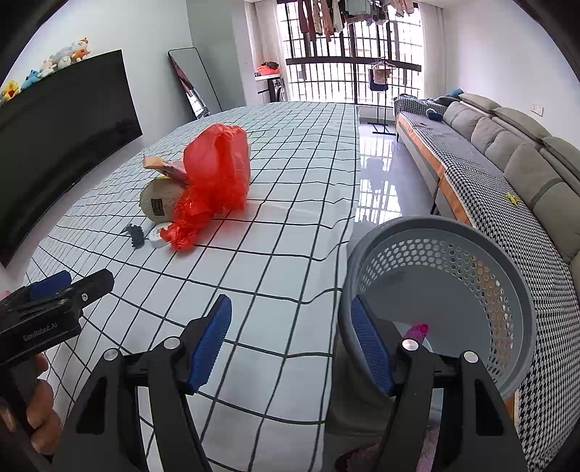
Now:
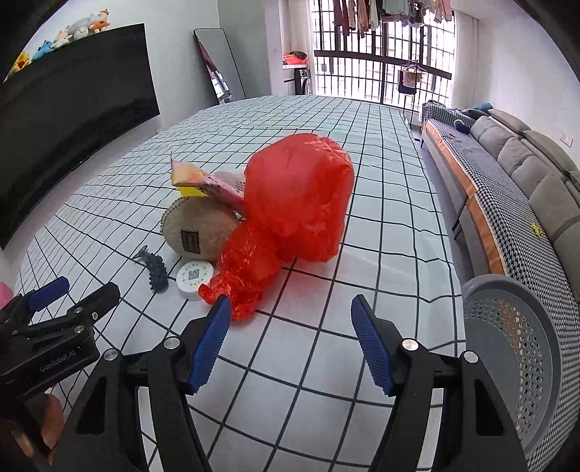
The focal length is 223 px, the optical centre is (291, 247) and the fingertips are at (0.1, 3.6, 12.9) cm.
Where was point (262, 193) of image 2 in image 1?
[194, 164]
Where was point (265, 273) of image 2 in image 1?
[197, 211]
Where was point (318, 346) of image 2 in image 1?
[234, 260]
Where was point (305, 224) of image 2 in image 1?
[220, 179]
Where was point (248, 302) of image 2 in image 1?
[189, 235]
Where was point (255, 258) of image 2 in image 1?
[191, 204]
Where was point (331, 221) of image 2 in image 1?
[237, 174]
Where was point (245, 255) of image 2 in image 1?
[186, 203]
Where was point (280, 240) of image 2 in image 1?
[209, 194]
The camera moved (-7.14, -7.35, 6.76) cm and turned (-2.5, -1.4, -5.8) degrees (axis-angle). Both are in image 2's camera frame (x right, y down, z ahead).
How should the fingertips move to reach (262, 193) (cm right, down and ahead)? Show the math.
Match in image 1: (194, 164)
Lens distortion: too large to triangulate
Estimated depth ≈ 12.6 cm
Right of the camera = (x - centre x) · depth / focal length = (262 - 291) · 12.6 / 223 = -1.6 cm
Down from the camera = (y - centre y) · depth / focal length = (193 - 247) · 12.6 / 223 = -3.1 cm
Offset = (right, down, depth) - fingertips = (-1.6, -3.1, 12.6) - (0.1, 3.6, 12.9) = (-1.7, -6.7, -0.3) cm
If I closed now, would that point be between the fingertips? no
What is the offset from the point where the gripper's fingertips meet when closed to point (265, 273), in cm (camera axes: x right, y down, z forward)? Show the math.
Match in image 1: (197, 211)
Lens distortion: small
With the camera's turn undone = (197, 211) rotated by (2.5, 1.4, 5.8) degrees = (207, 192)
Disparity in y = 192 - 273 = -81 px
Pixels from centre = 192 - 247 = -55 px
Depth = (focal length · move down - pixels from centre · move ahead) / disparity = (223 · (-7.35) - (-55) · 6.76) / (-81) = (-1639.05 - (-371.8)) / (-81) = -1267.25 / (-81) = 15.6 cm
Right of the camera = (x - centre x) · depth / focal length = (265 - 291) · 15.6 / 223 = -1.8 cm
Down from the camera = (y - centre y) · depth / focal length = (273 - 247) · 15.6 / 223 = 1.8 cm
Offset = (right, down, depth) - fingertips = (-1.8, 1.8, 15.6) - (0.1, 3.6, 12.9) = (-1.9, -1.8, 2.7) cm
If I closed now, would that point be between the fingertips? no
